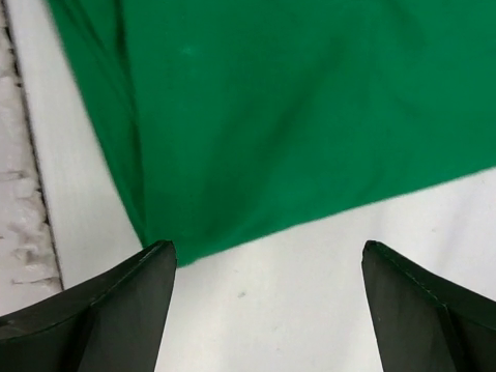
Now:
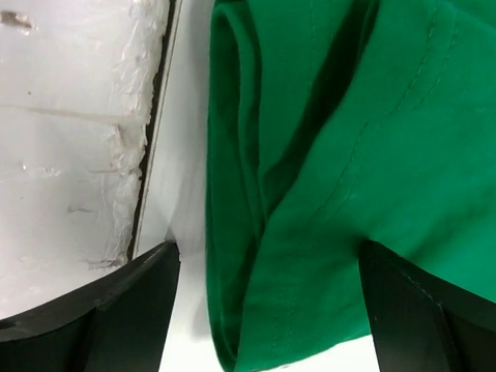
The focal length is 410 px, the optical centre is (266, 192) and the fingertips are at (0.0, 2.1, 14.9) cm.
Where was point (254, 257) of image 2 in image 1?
[139, 140]
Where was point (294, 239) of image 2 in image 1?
[164, 116]
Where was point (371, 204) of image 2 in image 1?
[215, 60]
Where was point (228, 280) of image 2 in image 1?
[130, 179]
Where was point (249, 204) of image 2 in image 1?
[116, 89]
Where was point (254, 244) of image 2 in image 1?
[135, 128]
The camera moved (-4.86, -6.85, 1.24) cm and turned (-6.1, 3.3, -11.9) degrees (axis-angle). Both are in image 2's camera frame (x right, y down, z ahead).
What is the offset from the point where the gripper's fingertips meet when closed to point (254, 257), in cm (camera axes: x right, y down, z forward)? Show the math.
Match in image 1: (139, 140)
Lens distortion: small
Corrected for the turn = (139, 140) rotated by (6.1, -3.3, 11.9) degrees = (128, 65)
Disparity in y = 65 - 257 = -192 px
Pixels from centre = 65 - 192 = -127 px
Depth = (focal length * move down - pixels from centre * move ahead) / disparity = (410 * (-6.85) - (-127) * 1.24) / (-192) = (-2808.5 - (-157.48)) / (-192) = -2651.02 / (-192) = 13.8 cm
Right of the camera = (x - centre x) * depth / focal length = (254 - 266) * 13.8 / 410 = -0.4 cm
Down from the camera = (y - centre y) * depth / focal length = (257 - 192) * 13.8 / 410 = 2.2 cm
Offset = (right, down, depth) - fingertips = (-0.4, 2.2, 13.8) - (0.0, 2.1, 14.9) = (-0.4, 0.1, -1.1) cm
Would the fingertips close on that exact spot? yes
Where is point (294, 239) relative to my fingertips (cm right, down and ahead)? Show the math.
Match in image 1: (164, 116)
Lens distortion: small
Corrected for the turn = (164, 116) rotated by (6.1, -3.3, 11.9) degrees = (159, 45)
Disparity in y = 45 - 239 = -194 px
Pixels from centre = 45 - 192 = -147 px
Depth = (focal length * move down - pixels from centre * move ahead) / disparity = (410 * (-6.85) - (-147) * 1.24) / (-194) = (-2808.5 - (-182.28)) / (-194) = -2626.22 / (-194) = 13.5 cm
Right of the camera = (x - centre x) * depth / focal length = (294 - 266) * 13.5 / 410 = 0.9 cm
Down from the camera = (y - centre y) * depth / focal length = (239 - 192) * 13.5 / 410 = 1.5 cm
Offset = (right, down, depth) - fingertips = (0.9, 1.5, 13.5) - (0.0, 2.1, 14.9) = (0.9, -0.6, -1.4) cm
Would the fingertips close on that exact spot? maybe
